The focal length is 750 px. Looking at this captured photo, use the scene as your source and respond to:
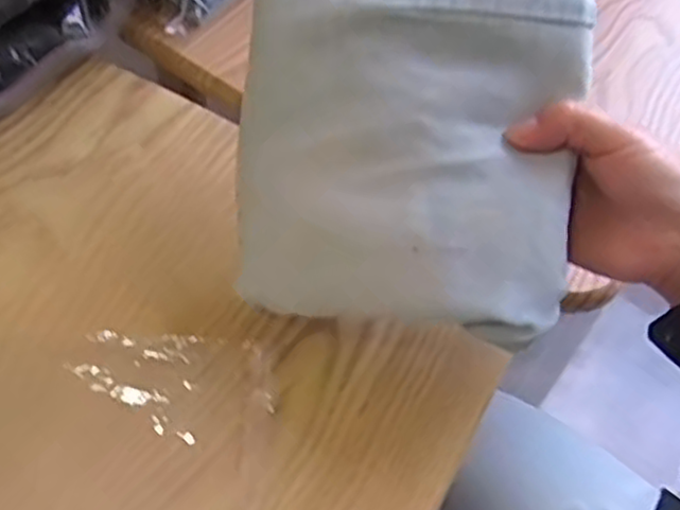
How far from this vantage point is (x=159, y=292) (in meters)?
0.436

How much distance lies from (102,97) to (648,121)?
365 mm

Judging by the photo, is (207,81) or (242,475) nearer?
(242,475)

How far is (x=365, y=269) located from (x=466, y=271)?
4.8cm

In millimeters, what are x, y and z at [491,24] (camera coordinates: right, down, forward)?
(70, -106, 349)

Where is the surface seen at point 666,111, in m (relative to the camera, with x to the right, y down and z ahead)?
(0.222, -0.097, 0.506)

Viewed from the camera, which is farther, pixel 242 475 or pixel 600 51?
pixel 600 51

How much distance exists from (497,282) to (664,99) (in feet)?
0.837

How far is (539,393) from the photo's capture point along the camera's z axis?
1.219 meters

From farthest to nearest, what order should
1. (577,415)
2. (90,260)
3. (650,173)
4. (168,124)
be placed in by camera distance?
(577,415), (168,124), (90,260), (650,173)

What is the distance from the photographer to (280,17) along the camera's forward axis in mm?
370

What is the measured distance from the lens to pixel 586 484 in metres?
0.569

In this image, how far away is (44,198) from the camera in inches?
18.22

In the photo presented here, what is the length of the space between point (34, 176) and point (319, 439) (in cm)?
24.2

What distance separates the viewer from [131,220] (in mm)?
461

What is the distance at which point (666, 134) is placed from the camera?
1.651 ft

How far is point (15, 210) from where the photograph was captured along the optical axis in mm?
458

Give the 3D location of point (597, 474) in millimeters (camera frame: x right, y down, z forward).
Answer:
(202, 172, 579)

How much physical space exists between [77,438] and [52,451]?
1.4 centimetres

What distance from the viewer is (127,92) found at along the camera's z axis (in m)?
0.505

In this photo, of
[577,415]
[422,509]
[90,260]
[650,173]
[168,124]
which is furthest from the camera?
[577,415]

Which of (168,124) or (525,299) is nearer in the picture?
(525,299)

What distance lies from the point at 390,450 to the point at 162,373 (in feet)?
0.411
